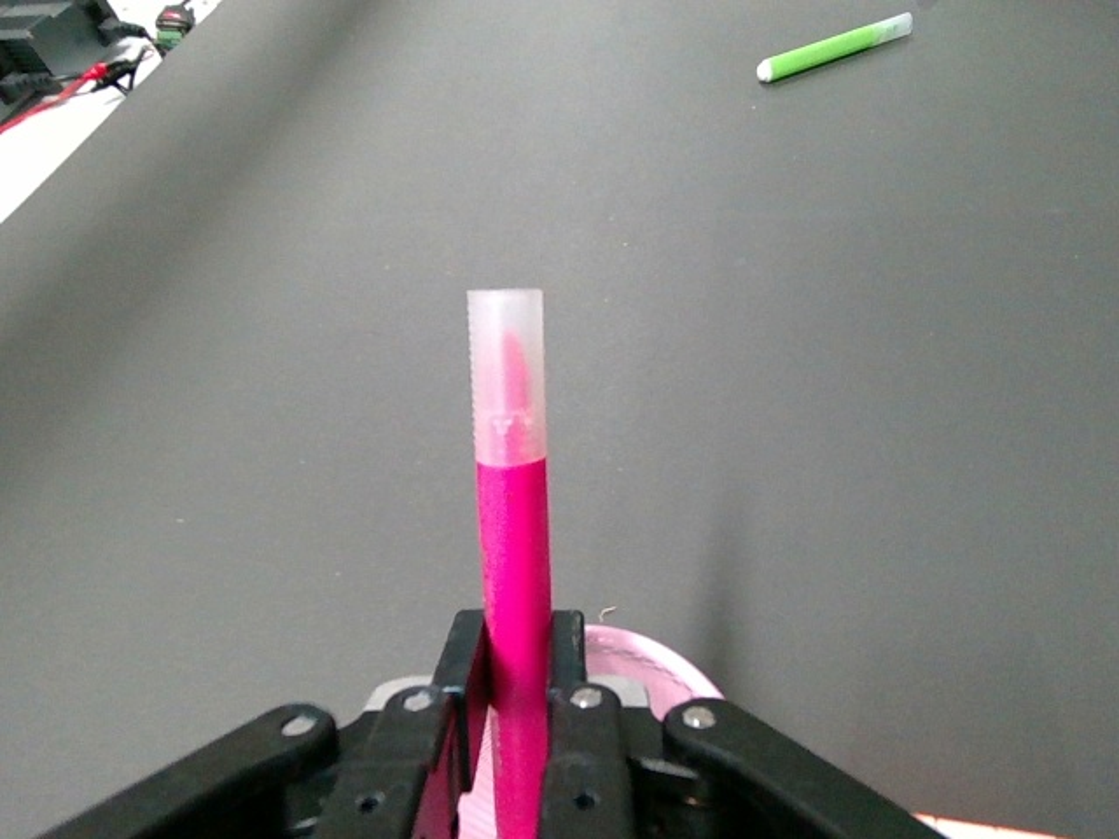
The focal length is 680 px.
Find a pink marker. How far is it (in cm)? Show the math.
Position in the image: (513, 525)
Edges: (481, 565), (549, 563)
Size in the image = √((549 - 481)² + (565 - 563)²) = 68 px
True size ≈ 1.5 cm
Depth = focal length × true size / size in the image = 680 × 1.5 / 68 = 15.0 cm
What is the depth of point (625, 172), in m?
0.475
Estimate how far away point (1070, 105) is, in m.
0.447
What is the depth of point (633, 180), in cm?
46.8
